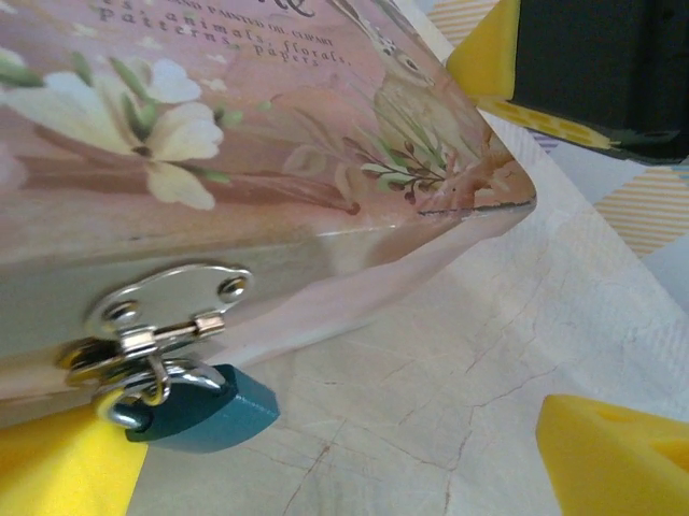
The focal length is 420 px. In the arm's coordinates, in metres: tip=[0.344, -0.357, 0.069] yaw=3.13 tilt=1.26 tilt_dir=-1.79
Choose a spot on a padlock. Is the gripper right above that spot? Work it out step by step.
Padlock: at (216, 407)
Where the gripper would land: (249, 474)
Offset right in the picture ~ -0.028 m
Offset up in the picture ~ -0.003 m
Picture right, in the arm's axes = (cos(yaw), sin(yaw)) = (cos(3.13), sin(3.13)) = (-1.000, 0.012)
Picture up, in the arm's axes = (-sin(yaw), cos(yaw)) = (-0.012, -1.000)
Move = offset right * picture right + offset up * picture up = -0.028 * (-1.000, 0.012) + (-0.003) * (-0.012, -1.000) = (0.028, 0.003) m
Goal = tip + move = (0.344, -0.357) + (0.028, 0.003) = (0.372, -0.354) m
Length of the move = sqrt(0.028**2 + 0.003**2) = 0.028 m
Lined up (within 0.02 m)? 0.028 >= 0.02, so no
